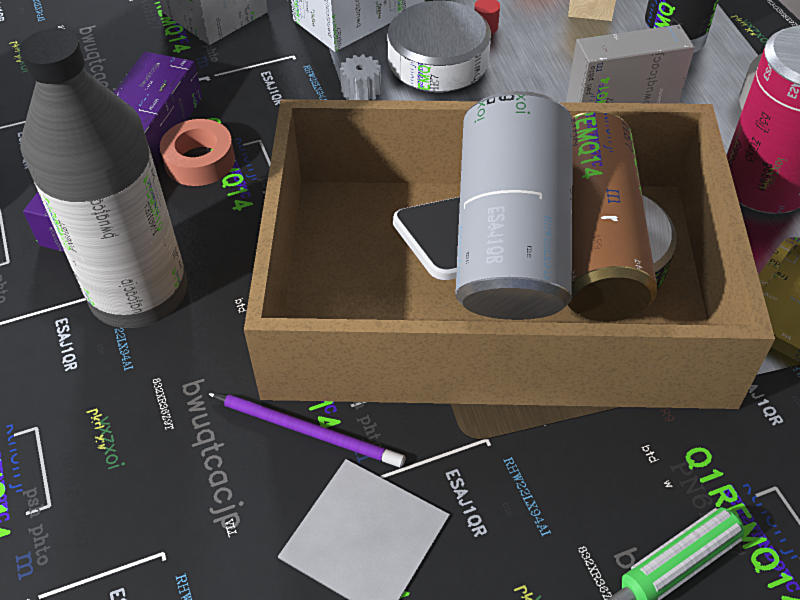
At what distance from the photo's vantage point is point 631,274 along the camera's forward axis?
1.755 feet

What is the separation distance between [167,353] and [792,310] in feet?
1.369

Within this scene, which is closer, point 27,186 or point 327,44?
point 27,186

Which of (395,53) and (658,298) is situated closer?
(658,298)

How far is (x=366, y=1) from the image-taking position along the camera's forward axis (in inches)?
31.50

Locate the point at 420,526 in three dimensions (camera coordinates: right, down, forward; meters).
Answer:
(0.012, 0.130, 0.543)

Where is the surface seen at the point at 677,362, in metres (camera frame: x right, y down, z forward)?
(0.162, 0.037, 0.552)

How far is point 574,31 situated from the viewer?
82.8 centimetres

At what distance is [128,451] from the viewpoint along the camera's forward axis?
0.577 meters

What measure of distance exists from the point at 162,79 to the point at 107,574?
1.268 ft

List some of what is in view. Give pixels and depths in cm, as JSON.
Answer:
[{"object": "gear", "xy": [360, 78], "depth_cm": 75.6}, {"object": "tile", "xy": [364, 536], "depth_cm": 53.9}]

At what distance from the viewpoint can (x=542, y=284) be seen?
0.515m

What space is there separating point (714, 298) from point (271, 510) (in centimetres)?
31.2

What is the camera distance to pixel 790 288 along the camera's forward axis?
2.116ft

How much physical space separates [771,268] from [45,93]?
0.473m

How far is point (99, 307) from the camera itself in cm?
62.3

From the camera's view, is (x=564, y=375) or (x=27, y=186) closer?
(x=564, y=375)

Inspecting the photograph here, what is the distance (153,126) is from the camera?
71.0cm
